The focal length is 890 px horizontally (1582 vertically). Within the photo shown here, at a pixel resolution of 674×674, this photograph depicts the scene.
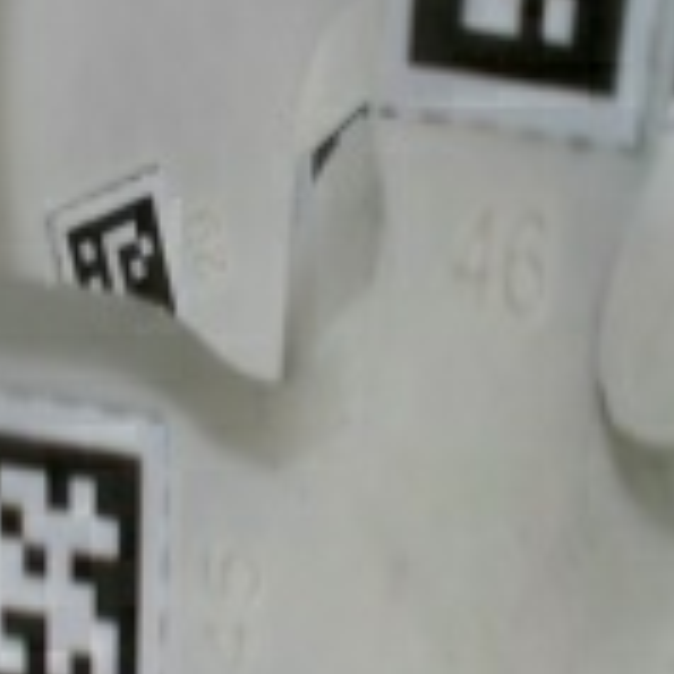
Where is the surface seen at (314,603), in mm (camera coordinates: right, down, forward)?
(-2, 16, 95)

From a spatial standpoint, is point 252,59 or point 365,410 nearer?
point 365,410

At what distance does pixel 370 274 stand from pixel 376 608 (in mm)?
21

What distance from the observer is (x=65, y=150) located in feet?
0.631

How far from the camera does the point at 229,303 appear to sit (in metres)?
0.201

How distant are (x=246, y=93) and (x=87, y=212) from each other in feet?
0.125

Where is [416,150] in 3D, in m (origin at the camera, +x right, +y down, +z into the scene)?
(0.007, -0.010, 0.084)

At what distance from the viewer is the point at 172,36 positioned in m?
0.187

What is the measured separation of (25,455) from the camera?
0.091 meters

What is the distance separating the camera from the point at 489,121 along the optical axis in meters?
0.084

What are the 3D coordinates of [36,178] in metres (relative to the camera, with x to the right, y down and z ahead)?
(-0.065, -0.019, 0.193)

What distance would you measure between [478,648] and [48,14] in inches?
5.11

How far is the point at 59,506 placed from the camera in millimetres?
92

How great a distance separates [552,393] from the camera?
9.0cm

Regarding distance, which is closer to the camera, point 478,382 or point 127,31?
point 478,382

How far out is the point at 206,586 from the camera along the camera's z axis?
94 millimetres

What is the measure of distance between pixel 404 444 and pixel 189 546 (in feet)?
0.077

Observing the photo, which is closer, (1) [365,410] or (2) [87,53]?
(1) [365,410]

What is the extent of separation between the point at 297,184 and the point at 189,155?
4.3 cm

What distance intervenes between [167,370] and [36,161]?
11.5cm

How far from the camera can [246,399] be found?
0.091 meters
